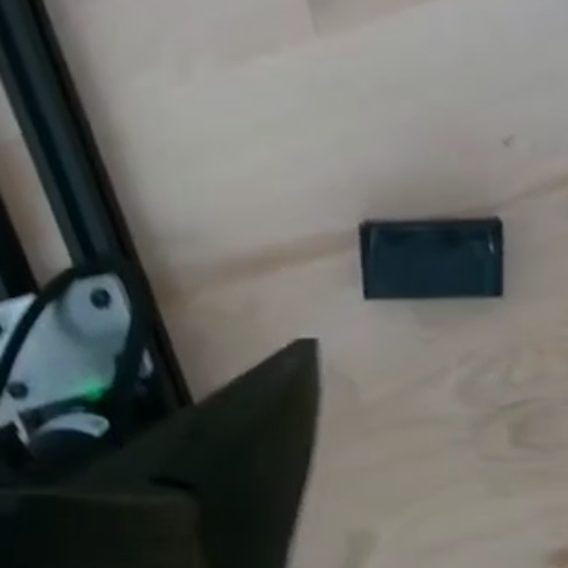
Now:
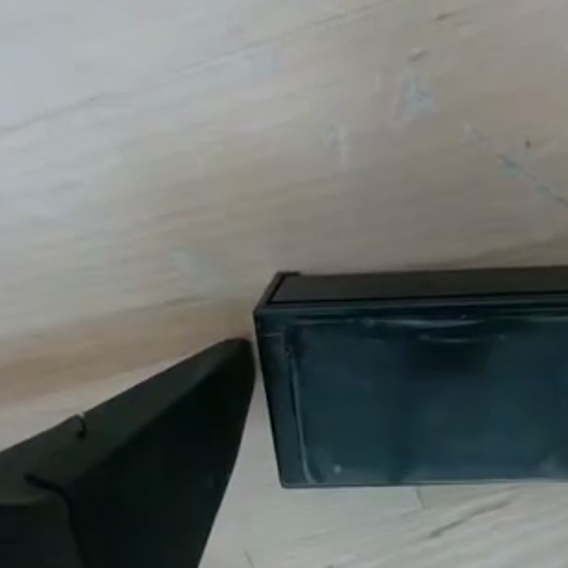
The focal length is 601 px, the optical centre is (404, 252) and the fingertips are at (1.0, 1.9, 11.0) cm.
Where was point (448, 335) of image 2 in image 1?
[428, 234]
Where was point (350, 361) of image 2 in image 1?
[392, 244]
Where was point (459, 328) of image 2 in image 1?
[432, 231]
